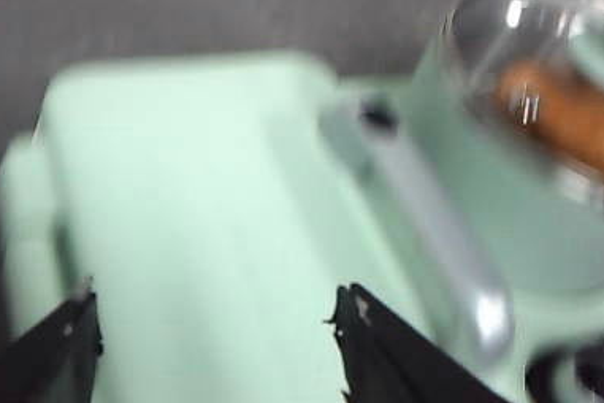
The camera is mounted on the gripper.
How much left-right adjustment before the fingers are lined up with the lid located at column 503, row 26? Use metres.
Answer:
The lateral offset of the lid located at column 503, row 26 from the gripper fingertips is 0.15 m to the right.
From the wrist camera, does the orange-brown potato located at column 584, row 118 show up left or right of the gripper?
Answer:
With the gripper as reference, the orange-brown potato located at column 584, row 118 sits to the right.
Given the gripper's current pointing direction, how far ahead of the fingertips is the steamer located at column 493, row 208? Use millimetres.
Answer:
The remaining forward travel before the fingers are even with the steamer located at column 493, row 208 is 202 mm.
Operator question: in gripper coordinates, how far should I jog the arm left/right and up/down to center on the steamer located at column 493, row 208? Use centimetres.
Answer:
To line the gripper up with the steamer located at column 493, row 208 in its own frame, it should move 13 cm to the right and 8 cm down.
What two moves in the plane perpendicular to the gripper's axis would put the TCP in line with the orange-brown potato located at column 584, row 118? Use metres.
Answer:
The in-plane displacement from the gripper axis to the orange-brown potato located at column 584, row 118 amounts to 0.17 m to the right and 0.04 m down.
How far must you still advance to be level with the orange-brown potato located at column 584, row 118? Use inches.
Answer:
The gripper's remaining advance to be level with the orange-brown potato located at column 584, row 118 is 9 in.
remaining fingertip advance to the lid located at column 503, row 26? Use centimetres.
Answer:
Ignoring sideways offset, the lid located at column 503, row 26 is ahead of the fingertips along the tool axis by 29 cm.
